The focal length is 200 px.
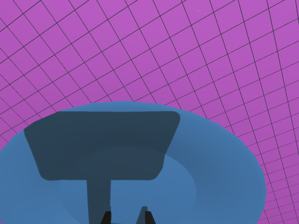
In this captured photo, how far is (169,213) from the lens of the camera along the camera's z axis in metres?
0.156

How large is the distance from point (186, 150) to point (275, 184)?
8.2cm

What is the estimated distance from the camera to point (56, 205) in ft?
0.465

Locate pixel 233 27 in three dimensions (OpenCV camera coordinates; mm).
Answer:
(38, -38, 94)

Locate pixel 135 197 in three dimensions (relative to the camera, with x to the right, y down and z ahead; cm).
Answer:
(-1.1, 6.3, 14.4)

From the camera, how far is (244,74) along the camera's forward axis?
10.6 cm

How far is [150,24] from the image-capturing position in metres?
0.090

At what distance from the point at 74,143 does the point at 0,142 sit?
5.3cm

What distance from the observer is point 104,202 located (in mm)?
145

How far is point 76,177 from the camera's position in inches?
5.15

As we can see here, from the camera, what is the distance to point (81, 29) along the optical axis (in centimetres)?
8.8

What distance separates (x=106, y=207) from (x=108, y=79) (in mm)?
102

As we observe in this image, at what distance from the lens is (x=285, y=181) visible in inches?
5.90

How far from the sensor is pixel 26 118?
4.32 inches

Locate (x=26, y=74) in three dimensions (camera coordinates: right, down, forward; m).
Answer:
(-0.065, -0.019, 0.097)
